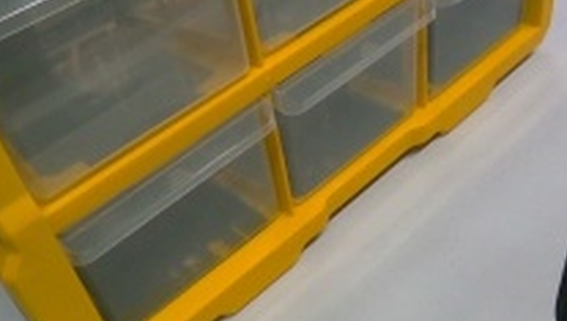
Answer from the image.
Camera-to-cabinet at pixel (179, 102) range? Answer in a sentence. -> It's 25.3 cm away.
Can you tell how far the spot at (409, 209) is from the camera? Tell me briefly. -> 36.3 cm or so.
the spot at (182, 78) or the spot at (423, 122) nearer to camera
Answer in a sentence. -> I'd say the spot at (182, 78).
Depth to the spot at (261, 160), please. Tell me briefly. -> Somewhere near 30.7 cm.
Between the spot at (31, 182) and the spot at (338, 53), what's closest to the camera? Answer in a sentence. -> The spot at (31, 182) is nearer.
So how far is the cabinet at pixel (179, 102) from the spot at (182, 78)? Tell me briefly. -> Around 1.1 cm.
Judge whether the spot at (267, 289) lies more than 70 cm away from the camera. Reply YES or NO. -> NO
